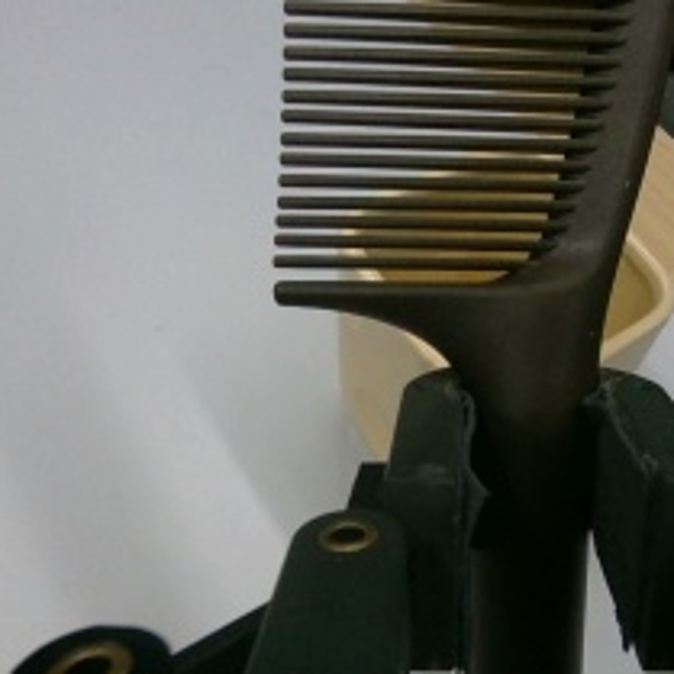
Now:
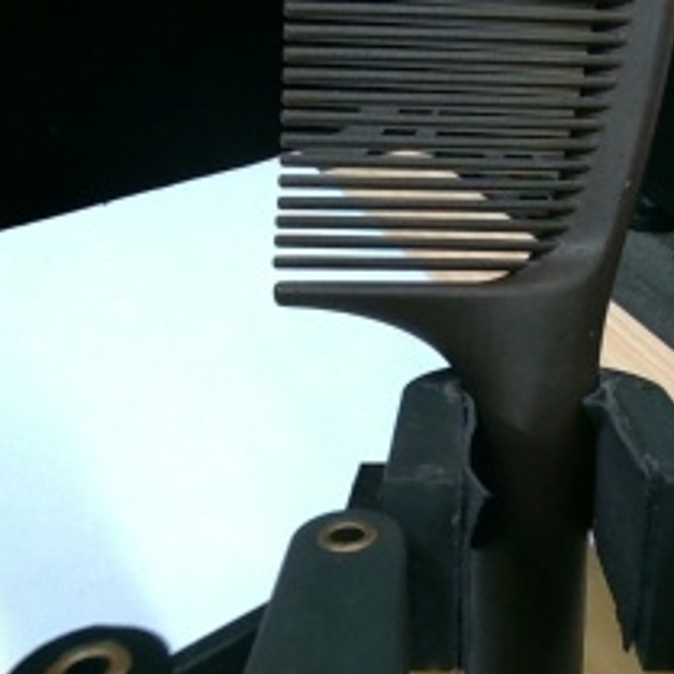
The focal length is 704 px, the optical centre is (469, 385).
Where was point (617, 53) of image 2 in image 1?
moved
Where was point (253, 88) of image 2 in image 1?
out of view
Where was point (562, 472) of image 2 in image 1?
on the gripper
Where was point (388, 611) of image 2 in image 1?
on the gripper
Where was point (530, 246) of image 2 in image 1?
moved
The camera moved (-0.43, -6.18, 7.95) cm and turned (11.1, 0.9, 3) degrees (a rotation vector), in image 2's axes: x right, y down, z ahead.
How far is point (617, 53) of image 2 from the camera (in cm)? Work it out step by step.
In image 1: it moved, so can't triangulate
Depth ≈ 9.0 cm
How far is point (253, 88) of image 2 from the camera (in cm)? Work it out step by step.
In image 1: out of view, so can't triangulate
Depth ≈ 50.2 cm
